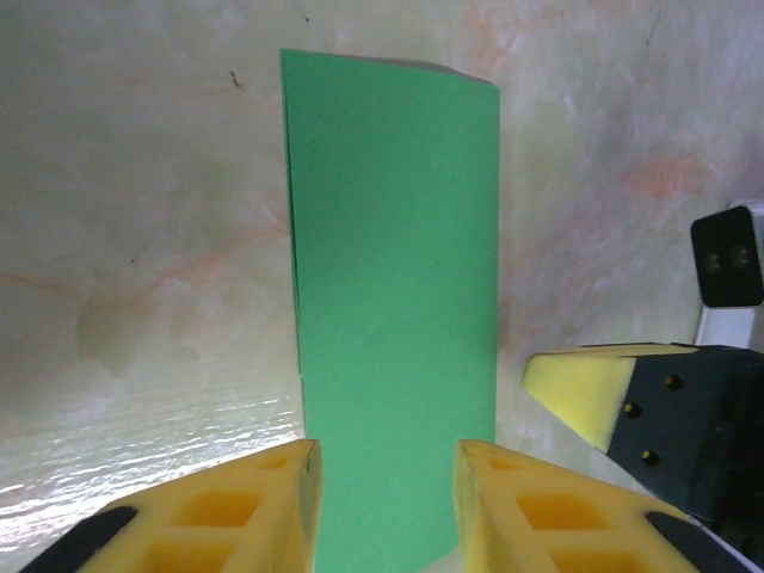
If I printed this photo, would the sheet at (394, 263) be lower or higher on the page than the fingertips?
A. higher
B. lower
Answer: A
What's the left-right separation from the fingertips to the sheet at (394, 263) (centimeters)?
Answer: Right 0.2 cm.
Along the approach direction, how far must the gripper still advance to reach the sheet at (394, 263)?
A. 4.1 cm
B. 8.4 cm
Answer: B
